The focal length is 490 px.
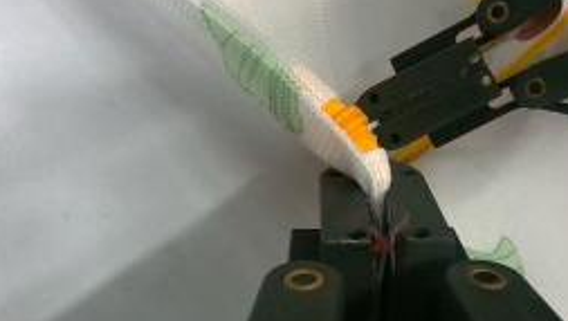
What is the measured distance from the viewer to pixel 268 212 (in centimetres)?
12.9

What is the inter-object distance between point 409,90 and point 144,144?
73mm

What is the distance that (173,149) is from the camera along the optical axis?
0.428 feet

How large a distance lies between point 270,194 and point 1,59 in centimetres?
7.1

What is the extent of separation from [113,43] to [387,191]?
0.084 metres

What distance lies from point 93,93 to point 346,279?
8.5cm

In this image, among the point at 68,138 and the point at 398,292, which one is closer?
the point at 398,292

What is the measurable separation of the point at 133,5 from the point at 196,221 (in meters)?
0.058

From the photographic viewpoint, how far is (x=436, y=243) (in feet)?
0.240

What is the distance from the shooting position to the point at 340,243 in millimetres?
76

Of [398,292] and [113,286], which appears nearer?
[398,292]

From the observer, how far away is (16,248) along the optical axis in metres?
0.106

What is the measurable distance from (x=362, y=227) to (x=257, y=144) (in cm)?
5.8

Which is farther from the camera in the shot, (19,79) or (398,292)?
(19,79)

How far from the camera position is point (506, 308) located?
6.0cm

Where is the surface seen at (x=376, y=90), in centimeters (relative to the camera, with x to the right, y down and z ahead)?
(2.7, -2.0, 14.4)

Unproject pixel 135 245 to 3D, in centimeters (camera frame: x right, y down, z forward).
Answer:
(-3.5, 2.0, 11.7)

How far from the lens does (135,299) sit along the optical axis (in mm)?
112

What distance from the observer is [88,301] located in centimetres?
10.8

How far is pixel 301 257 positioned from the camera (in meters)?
0.085

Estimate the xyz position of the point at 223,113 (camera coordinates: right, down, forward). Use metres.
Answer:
(-0.016, -0.013, 0.134)
